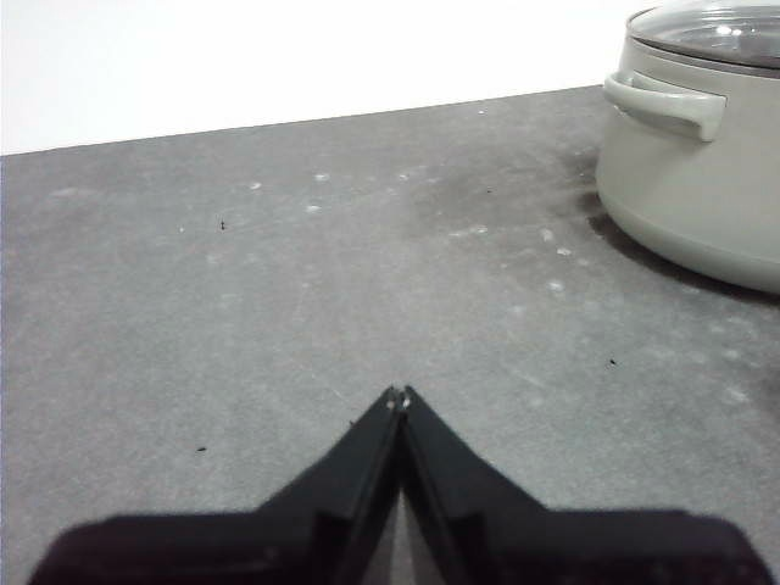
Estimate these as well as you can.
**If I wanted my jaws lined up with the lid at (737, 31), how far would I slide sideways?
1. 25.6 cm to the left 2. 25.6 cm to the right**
2

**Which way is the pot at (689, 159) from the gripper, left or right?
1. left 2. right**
2

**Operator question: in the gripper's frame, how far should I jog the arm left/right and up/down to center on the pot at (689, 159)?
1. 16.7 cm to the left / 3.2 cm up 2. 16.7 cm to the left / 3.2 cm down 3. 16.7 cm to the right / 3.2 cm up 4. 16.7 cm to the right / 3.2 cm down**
3

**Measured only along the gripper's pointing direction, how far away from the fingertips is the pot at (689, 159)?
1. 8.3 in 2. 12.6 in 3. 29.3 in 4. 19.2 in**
1

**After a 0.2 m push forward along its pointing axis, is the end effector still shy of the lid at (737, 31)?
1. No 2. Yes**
2

